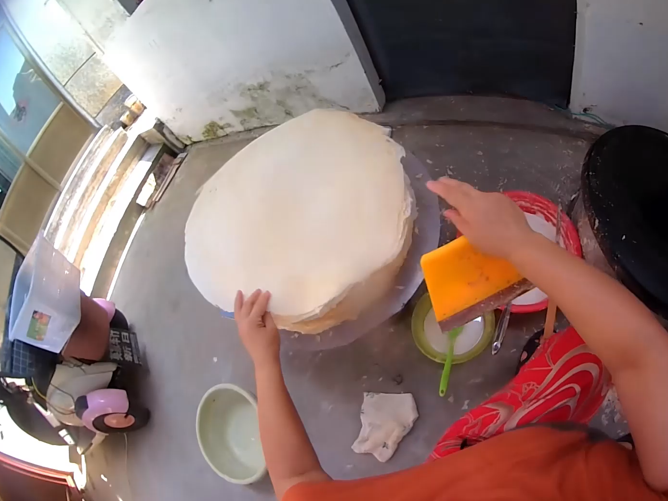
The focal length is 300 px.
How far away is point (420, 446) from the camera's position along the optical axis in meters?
0.664

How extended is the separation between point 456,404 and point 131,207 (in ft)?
8.397

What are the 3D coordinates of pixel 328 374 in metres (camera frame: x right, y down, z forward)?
(-0.028, 0.396, 0.891)

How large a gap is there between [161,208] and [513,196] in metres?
2.191

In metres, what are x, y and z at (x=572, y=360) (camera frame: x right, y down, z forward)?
(0.335, 0.164, 0.302)

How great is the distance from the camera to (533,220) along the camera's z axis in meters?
0.793

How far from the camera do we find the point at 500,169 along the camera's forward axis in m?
0.948

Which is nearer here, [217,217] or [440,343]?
[217,217]

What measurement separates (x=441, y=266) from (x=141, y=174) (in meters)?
2.472

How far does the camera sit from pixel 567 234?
0.663m

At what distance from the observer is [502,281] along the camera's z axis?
1.214 ft

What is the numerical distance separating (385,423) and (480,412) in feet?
1.200

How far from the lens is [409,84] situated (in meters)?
1.185

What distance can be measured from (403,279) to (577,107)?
1108mm

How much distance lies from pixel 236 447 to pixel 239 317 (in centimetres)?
66.1

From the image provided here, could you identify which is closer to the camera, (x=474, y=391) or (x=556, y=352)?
(x=556, y=352)

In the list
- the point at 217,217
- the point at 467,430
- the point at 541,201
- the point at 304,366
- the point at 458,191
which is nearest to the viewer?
the point at 458,191

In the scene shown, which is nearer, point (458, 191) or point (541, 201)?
point (458, 191)

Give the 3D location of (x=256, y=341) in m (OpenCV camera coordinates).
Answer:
(-0.127, 0.145, 0.451)

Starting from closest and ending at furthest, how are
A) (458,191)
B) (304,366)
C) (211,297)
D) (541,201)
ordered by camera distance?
(458,191) < (211,297) < (541,201) < (304,366)

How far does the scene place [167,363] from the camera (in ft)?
3.971

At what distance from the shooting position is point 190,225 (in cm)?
66.3

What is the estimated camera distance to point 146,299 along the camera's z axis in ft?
4.995
